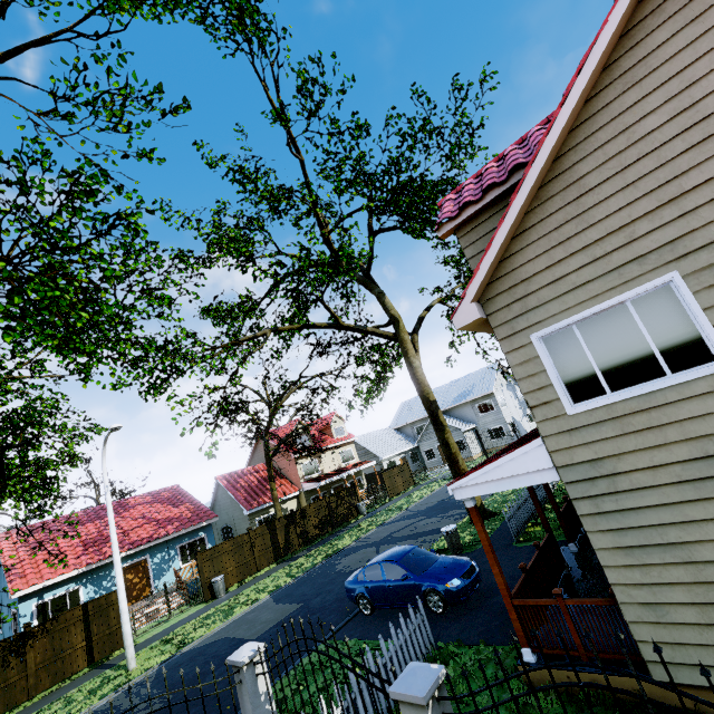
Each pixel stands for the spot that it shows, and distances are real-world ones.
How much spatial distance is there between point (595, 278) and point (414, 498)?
27.2 meters

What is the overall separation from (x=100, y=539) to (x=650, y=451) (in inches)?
1077

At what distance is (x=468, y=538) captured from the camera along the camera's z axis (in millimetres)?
15055

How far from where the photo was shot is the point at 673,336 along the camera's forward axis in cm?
487

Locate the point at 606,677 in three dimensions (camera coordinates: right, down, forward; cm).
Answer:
(179, 230, 256)

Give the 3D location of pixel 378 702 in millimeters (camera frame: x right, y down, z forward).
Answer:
(419, 6649, 6875)

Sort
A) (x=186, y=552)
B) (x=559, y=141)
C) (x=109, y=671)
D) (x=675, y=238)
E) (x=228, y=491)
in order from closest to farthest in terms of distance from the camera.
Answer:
(x=675, y=238)
(x=559, y=141)
(x=109, y=671)
(x=186, y=552)
(x=228, y=491)

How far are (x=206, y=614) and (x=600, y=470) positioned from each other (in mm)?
19162

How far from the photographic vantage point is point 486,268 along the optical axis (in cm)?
614

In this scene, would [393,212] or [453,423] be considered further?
[453,423]

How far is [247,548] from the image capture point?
2177 centimetres

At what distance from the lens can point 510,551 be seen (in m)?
12.2

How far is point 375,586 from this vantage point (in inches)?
436

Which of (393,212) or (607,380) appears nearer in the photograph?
(607,380)

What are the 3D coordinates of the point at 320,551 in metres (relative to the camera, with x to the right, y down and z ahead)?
(-2.22, 11.93, 21.88)

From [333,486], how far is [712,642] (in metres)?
30.8

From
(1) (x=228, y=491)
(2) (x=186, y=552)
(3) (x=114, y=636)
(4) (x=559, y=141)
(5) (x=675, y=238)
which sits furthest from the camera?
(1) (x=228, y=491)

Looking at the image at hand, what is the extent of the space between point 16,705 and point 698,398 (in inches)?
922

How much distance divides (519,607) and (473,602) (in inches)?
159

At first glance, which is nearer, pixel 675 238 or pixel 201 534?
pixel 675 238

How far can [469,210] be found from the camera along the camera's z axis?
6926 millimetres

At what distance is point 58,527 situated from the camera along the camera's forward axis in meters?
22.5

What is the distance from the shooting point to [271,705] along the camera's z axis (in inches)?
201
